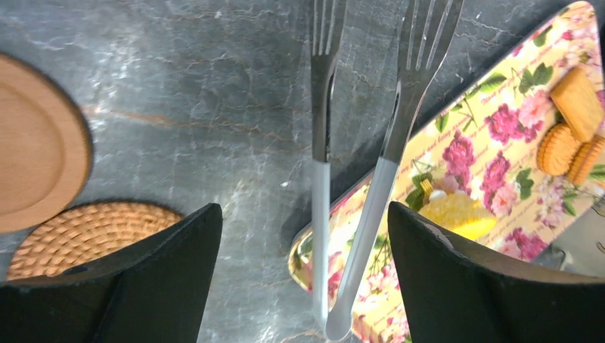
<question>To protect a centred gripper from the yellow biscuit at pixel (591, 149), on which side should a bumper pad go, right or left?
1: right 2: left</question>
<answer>1</answer>
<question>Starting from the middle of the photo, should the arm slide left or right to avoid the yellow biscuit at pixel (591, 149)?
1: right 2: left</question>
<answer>2</answer>
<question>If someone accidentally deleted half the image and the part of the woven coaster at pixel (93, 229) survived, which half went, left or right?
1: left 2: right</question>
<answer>2</answer>
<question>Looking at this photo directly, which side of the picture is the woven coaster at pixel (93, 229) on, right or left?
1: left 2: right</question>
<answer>1</answer>
